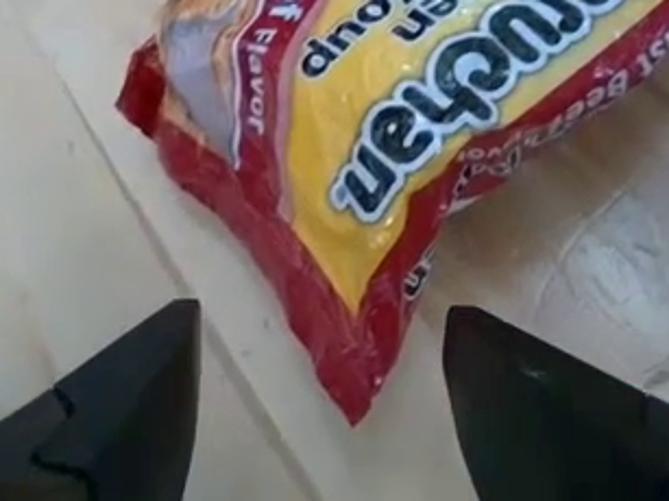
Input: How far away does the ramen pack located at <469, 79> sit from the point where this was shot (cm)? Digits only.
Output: 12.3
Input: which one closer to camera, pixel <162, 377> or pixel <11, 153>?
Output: pixel <162, 377>
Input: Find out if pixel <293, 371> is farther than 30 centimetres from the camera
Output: No.
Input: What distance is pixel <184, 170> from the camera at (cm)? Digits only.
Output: 17.9
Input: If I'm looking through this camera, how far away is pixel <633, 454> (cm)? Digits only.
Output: 6.6
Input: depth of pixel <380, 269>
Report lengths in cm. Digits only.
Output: 12.4
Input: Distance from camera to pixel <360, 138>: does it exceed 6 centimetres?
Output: Yes.
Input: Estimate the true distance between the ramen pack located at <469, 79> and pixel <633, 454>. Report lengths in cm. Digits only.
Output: 7.4
